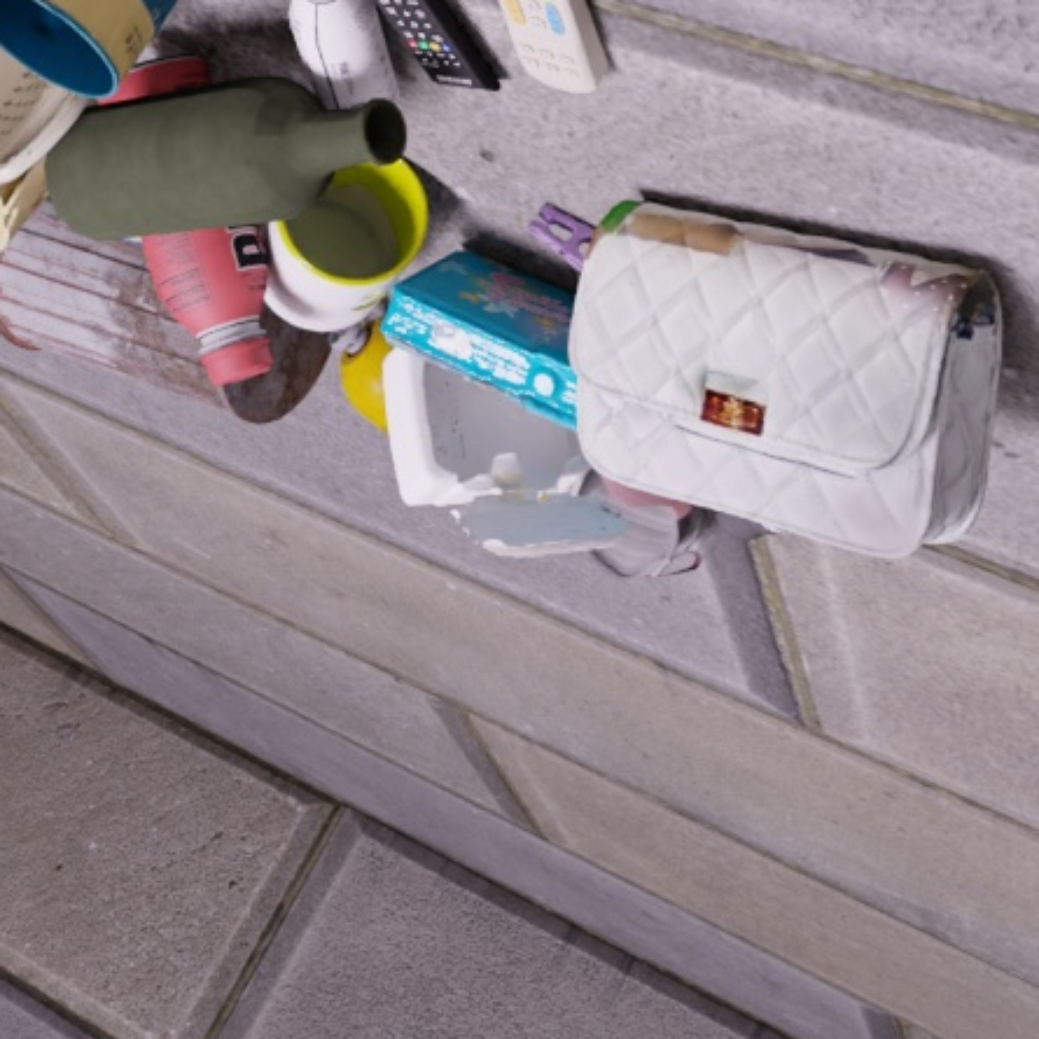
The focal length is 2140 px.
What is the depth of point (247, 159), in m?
1.011
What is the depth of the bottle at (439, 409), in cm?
134.0
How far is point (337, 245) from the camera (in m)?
1.138
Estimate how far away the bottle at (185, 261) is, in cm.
116.3
